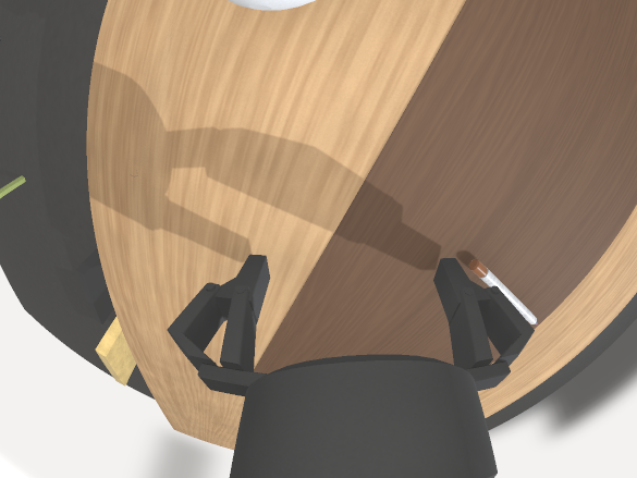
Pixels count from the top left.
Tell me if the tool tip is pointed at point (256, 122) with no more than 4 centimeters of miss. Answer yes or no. no
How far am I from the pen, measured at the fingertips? 8.7 centimeters
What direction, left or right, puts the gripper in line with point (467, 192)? right
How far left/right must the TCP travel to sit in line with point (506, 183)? 7.7 centimeters right
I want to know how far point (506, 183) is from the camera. 11.5 centimeters
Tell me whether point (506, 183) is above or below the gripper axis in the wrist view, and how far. 5.0 centimeters up
